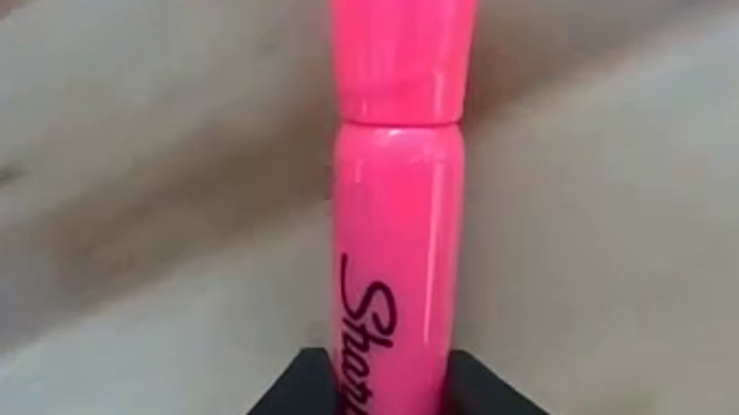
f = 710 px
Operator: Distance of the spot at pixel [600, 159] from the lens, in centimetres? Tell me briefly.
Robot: About 10.9 cm.
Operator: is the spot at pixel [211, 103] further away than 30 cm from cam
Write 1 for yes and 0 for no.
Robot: 0
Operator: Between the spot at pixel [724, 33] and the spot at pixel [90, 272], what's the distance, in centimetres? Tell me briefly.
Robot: Around 10.1 cm, point to point.
